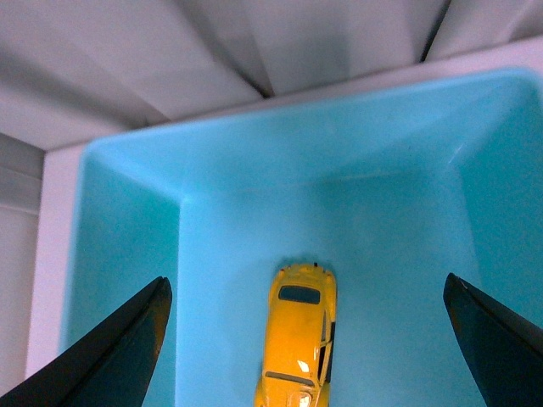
Gripper aimed at the toy @ column 298, row 348, within 5 cm?
(A) Yes
(B) No
B
Would a 4 cm advance of the TCP along its approach vector fall short of the toy @ column 298, row 348?
(A) Yes
(B) No
A
